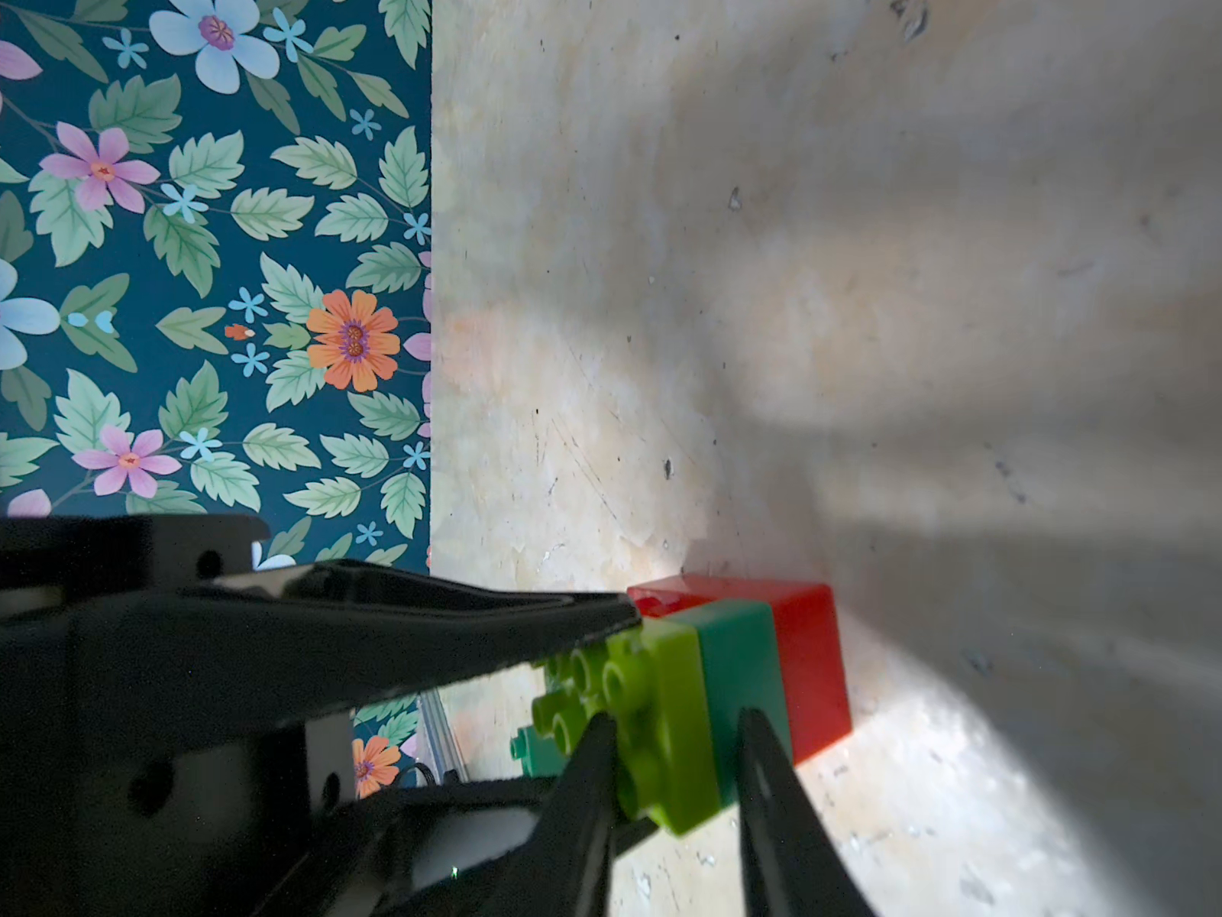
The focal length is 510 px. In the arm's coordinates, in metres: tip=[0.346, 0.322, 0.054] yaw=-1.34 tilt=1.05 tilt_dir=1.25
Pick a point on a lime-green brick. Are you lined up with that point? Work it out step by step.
Lime-green brick: pixel (661, 740)
Going straight down, the gripper lands at: (667, 738)
Error right in the picture ≈ 0.004 m
Error up in the picture ≈ 0.003 m
Picture right, in the arm's axes = (cos(yaw), sin(yaw)) = (cos(-1.34), sin(-1.34)) = (0.229, -0.973)
Picture up, in the arm's axes = (-sin(yaw), cos(yaw)) = (0.973, 0.229)
Move = error right × picture right + error up × picture up = 0.004 × (0.229, -0.973) + 0.003 × (0.973, 0.229) = (0.004, -0.003) m
Target = tip + move = (0.346, 0.322) + (0.004, -0.003) = (0.350, 0.319) m
Length of the move = √(0.004² + (-0.003)²) = 0.005 m
Lined up (within 0.02 m)? 0.005 < 0.02, so yes
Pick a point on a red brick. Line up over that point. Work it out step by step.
Red brick: pixel (809, 635)
Going straight down, the gripper lands at: (667, 738)
Error right in the picture ≈ 0.004 m
Error up in the picture ≈ 0.013 m
Picture right, in the arm's axes = (cos(yaw), sin(yaw)) = (cos(-1.34), sin(-1.34)) = (0.229, -0.973)
Picture up, in the arm's axes = (-sin(yaw), cos(yaw)) = (0.973, 0.229)
Move = error right × picture right + error up × picture up = 0.004 × (0.229, -0.973) + 0.013 × (0.973, 0.229) = (0.014, -0.001) m
Target = tip + move = (0.346, 0.322) + (0.014, -0.001) = (0.360, 0.321) m
Length of the move = √(0.014² + (-0.001)²) = 0.014 m
Already lined up (within 0.02 m)? 0.014 < 0.02, so yes
